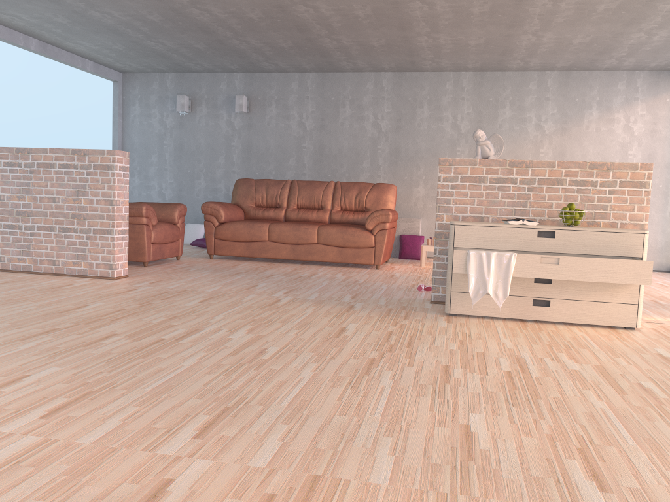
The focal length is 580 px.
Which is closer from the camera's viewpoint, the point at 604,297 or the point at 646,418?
the point at 646,418

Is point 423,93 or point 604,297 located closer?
point 604,297

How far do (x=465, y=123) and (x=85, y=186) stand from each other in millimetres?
4864

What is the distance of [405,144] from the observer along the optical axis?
25.6 ft

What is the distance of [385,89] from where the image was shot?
7794 millimetres

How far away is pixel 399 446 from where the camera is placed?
1.72 meters

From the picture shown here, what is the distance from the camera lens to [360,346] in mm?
2882

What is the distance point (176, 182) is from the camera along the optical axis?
27.9 feet

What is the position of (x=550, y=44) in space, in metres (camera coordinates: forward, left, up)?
(6.18, -2.29, 2.20)

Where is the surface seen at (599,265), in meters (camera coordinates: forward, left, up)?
(3.36, -1.53, -0.08)

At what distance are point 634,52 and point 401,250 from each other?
3464 mm

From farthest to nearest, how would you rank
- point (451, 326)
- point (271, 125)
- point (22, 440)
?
point (271, 125) > point (451, 326) > point (22, 440)

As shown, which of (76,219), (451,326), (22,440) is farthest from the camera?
(76,219)

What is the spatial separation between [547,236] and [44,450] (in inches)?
119

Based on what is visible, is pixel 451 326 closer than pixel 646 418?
No

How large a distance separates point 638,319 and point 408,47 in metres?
4.14

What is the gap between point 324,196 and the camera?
23.0 ft

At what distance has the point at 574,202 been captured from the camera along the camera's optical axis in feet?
13.1

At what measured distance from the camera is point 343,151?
7976 mm

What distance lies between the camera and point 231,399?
2.06 metres

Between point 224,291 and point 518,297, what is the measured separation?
7.01ft

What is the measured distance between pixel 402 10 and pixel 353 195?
2.29m

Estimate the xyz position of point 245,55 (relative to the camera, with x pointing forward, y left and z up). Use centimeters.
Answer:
(717, 111, 242)
